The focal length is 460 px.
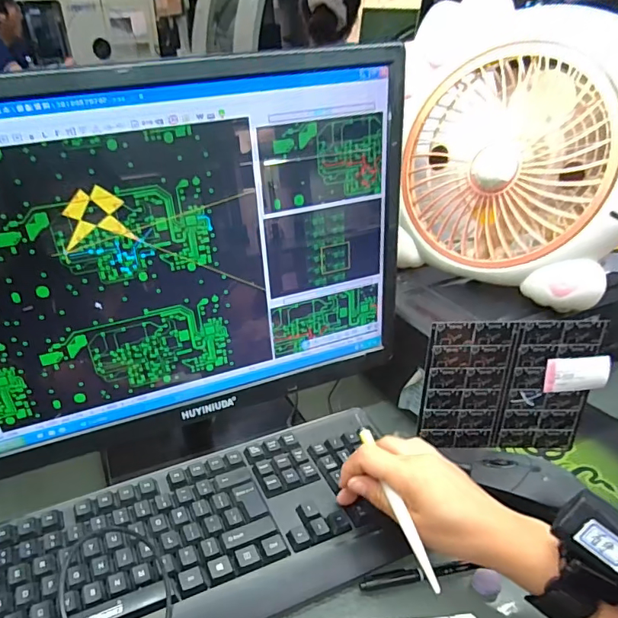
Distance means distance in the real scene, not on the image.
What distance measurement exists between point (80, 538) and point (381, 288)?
374 mm

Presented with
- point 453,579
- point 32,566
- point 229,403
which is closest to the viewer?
point 32,566

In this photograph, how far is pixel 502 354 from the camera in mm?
489

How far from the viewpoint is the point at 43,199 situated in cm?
34.4

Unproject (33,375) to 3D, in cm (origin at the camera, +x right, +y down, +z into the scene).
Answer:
(-23.5, 5.7, 36.8)

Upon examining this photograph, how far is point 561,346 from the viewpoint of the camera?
490 mm

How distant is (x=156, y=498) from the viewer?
0.38 m

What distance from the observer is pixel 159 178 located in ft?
1.24

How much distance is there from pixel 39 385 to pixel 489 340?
0.42 meters

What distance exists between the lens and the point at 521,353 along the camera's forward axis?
19.29 inches

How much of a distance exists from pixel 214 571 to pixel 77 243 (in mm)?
282

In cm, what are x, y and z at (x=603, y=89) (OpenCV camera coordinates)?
(23.8, -17.3, 45.5)

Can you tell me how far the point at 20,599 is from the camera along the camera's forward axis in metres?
0.30

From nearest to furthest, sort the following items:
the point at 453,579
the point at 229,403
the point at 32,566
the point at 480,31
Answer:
1. the point at 32,566
2. the point at 453,579
3. the point at 229,403
4. the point at 480,31

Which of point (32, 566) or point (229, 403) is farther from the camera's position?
point (229, 403)

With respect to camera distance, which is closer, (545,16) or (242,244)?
(242,244)

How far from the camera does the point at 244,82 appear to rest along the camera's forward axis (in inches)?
15.38

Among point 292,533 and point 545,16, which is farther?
point 545,16

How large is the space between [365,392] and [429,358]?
0.545 feet

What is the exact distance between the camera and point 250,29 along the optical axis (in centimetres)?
233.8

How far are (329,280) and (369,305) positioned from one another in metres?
0.06

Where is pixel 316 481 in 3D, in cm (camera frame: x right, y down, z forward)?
(0.6, 16.7, 42.3)

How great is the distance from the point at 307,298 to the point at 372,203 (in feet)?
0.35
